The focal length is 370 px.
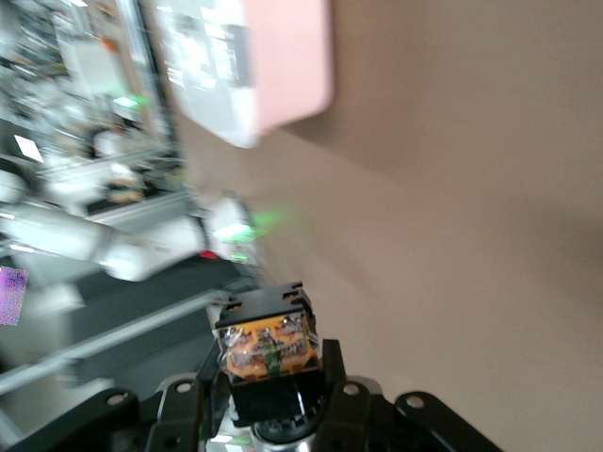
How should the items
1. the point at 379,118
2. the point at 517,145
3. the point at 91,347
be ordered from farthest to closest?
the point at 91,347 → the point at 379,118 → the point at 517,145

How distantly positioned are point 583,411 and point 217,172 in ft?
3.548

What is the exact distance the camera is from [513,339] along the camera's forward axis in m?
0.388

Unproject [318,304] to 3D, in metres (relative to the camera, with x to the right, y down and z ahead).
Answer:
(0.034, 0.175, 0.825)

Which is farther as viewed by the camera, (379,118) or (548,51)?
(379,118)

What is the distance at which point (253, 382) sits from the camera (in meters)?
0.133

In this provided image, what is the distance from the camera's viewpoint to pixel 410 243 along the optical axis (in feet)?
1.593

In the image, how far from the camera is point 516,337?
384 millimetres

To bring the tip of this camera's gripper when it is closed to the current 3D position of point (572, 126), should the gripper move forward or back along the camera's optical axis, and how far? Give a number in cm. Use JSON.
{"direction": "forward", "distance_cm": 11.4}

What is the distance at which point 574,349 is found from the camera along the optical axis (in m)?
0.334

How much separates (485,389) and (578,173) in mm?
296

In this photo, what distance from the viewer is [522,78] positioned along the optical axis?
0.975 ft

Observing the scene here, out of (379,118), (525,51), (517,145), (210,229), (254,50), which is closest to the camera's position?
(525,51)

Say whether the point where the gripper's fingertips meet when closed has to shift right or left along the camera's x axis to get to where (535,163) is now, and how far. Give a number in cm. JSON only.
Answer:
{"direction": "right", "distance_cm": 21.0}

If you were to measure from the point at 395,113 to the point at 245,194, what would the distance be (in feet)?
2.124

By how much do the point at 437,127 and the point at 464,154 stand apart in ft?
0.139

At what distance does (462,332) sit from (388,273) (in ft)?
0.445

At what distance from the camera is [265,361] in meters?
0.132

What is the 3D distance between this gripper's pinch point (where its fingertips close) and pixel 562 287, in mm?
291

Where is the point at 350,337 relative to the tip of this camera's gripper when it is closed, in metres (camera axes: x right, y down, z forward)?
(0.106, 0.163, 0.571)

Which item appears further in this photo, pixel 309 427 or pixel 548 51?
pixel 548 51

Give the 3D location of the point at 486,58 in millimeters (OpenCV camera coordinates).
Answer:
(161, -148, 317)

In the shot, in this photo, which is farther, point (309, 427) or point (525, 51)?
point (525, 51)

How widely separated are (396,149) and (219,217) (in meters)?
0.702

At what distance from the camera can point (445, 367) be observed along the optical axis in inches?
19.98

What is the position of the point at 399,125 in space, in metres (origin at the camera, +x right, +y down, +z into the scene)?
(0.113, -0.121, 0.433)

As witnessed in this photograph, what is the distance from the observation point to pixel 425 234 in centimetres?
45.4
